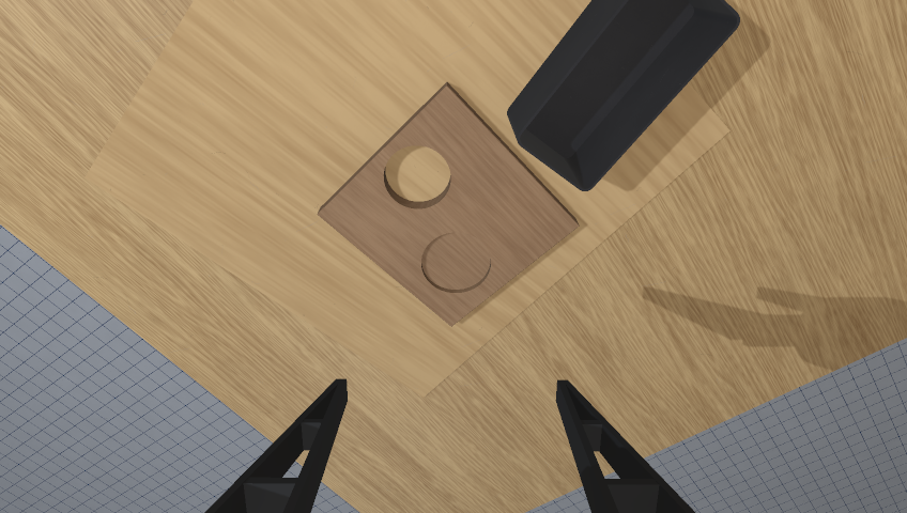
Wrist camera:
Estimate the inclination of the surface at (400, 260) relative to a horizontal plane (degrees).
0 deg
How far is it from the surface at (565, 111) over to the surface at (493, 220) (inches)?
3 inches
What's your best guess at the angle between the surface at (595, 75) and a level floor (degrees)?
0 deg
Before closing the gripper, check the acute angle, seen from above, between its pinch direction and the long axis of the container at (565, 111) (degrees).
54 deg
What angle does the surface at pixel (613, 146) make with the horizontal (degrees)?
90 deg
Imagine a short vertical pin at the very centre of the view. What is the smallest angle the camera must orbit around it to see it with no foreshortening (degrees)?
61 deg
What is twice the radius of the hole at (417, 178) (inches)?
2 inches
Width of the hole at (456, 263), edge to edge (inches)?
2 inches
